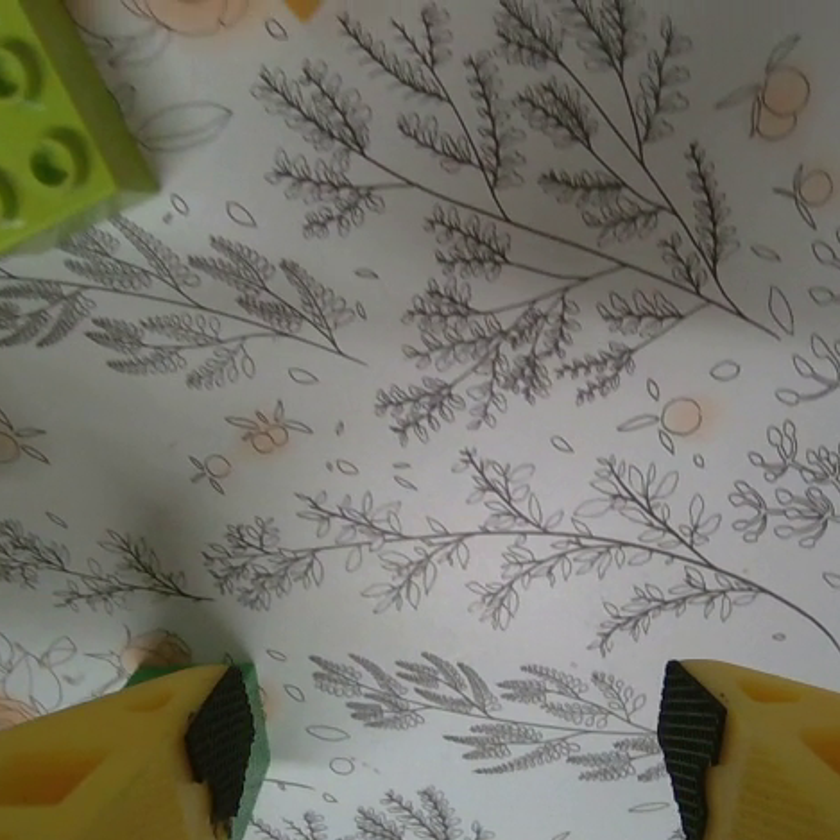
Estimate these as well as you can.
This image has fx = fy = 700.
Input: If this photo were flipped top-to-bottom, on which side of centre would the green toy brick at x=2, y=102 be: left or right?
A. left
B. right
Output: A. left
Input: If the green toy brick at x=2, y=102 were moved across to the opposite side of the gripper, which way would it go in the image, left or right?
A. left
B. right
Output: B. right
